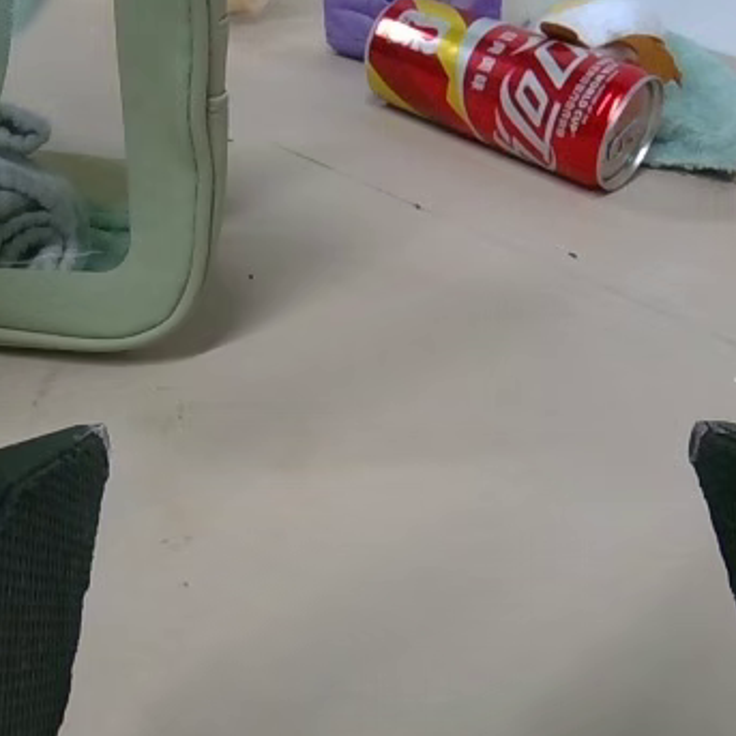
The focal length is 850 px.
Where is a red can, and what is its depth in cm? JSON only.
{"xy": [571, 108], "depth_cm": 36.2}
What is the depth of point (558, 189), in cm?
37.8
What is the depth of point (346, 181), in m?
0.370
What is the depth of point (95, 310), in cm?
23.7
